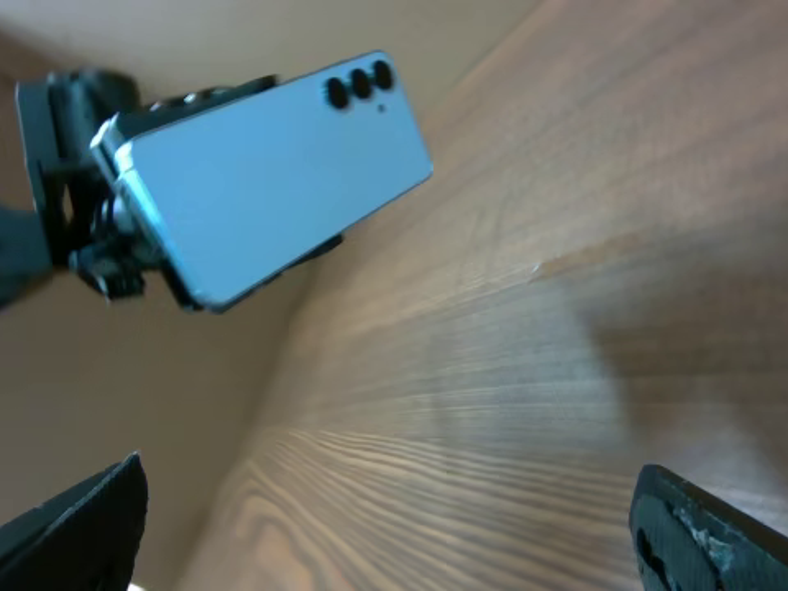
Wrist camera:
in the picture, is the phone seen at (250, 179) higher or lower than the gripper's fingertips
higher
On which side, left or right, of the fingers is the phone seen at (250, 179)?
left
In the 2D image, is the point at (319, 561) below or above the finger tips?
below
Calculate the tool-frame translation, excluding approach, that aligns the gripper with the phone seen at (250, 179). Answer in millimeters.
left by 57 mm / up by 24 mm
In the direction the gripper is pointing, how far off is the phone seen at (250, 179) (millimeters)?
about 142 mm
